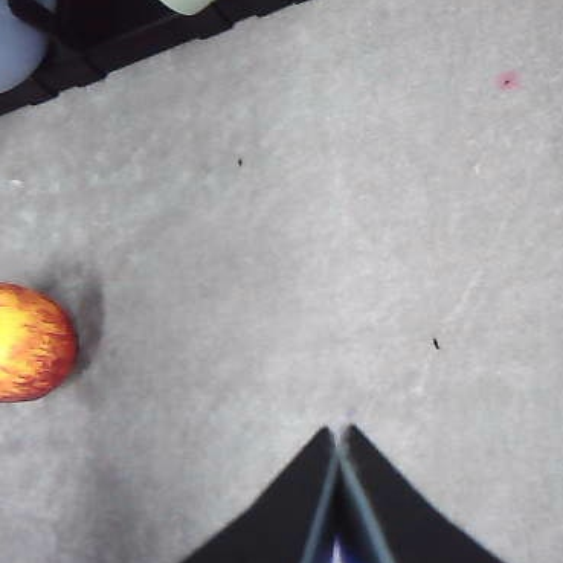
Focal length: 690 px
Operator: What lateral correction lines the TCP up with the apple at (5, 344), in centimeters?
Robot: 19.0 left
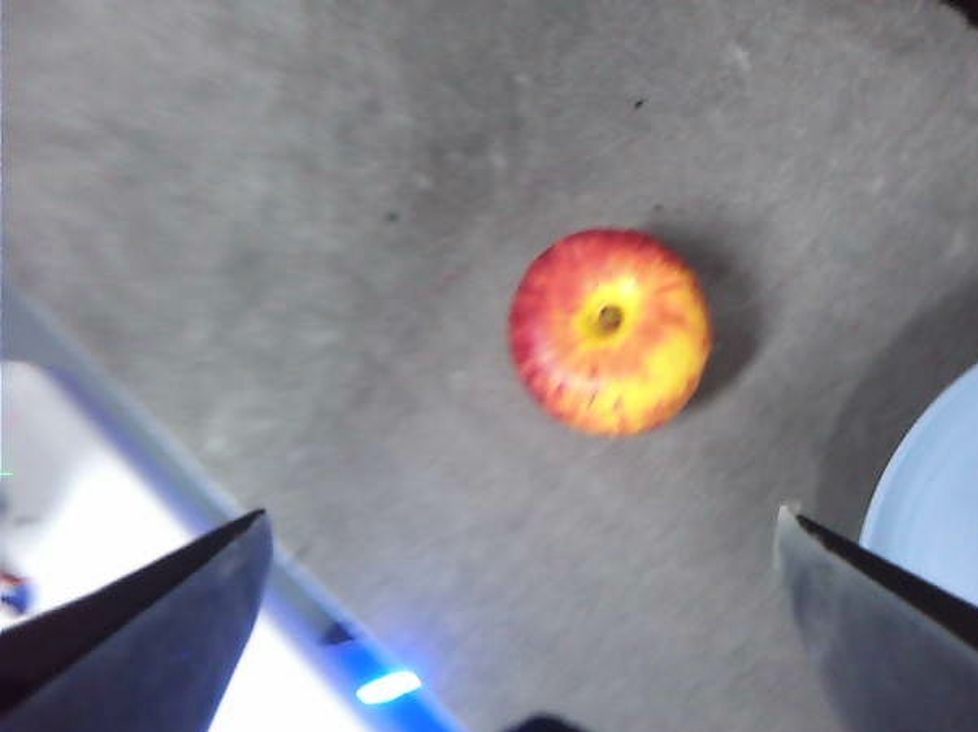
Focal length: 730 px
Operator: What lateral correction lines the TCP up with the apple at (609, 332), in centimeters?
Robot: 2.5 right
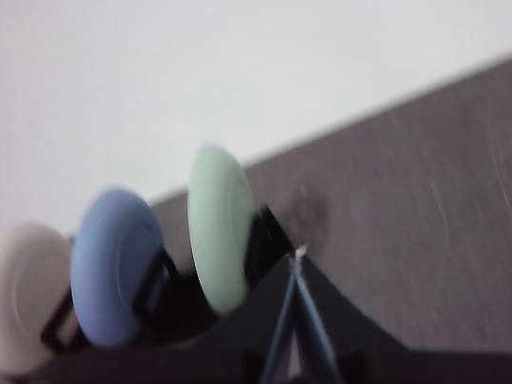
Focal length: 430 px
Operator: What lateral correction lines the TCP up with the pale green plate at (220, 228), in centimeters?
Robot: 7.3 left
